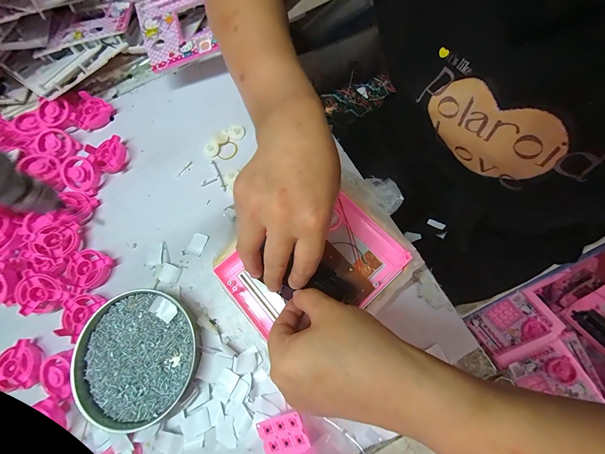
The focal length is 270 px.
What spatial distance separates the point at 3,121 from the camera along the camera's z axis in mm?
408

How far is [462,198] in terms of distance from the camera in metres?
0.38

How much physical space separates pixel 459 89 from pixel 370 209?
134 millimetres

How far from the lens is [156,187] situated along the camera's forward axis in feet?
1.23

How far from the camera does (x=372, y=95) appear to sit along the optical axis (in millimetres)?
840

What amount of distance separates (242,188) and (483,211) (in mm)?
334

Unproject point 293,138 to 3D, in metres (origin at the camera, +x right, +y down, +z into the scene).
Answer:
(-0.007, -0.066, 0.199)

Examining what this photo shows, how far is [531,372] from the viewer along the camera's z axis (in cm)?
55.5

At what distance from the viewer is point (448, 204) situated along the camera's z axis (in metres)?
0.39

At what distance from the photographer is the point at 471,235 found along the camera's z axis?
36.4cm

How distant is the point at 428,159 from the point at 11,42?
65.3 centimetres

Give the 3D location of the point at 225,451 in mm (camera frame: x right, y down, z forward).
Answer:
(-78, 226, 269)

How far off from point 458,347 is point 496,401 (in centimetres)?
16.4

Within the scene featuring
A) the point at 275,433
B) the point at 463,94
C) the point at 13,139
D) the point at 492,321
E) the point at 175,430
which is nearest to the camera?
the point at 463,94

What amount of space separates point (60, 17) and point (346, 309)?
0.62 m

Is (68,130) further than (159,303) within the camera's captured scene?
Yes

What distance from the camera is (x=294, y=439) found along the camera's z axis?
9.16 inches

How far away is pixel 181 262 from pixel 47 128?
0.30 metres

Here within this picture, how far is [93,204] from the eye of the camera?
370mm

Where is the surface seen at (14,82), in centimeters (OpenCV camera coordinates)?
(-45.9, -23.0, 42.5)

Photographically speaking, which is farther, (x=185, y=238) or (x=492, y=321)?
(x=492, y=321)

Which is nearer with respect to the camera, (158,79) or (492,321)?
(158,79)

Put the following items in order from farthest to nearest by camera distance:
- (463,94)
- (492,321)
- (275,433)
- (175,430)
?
(492,321), (175,430), (275,433), (463,94)
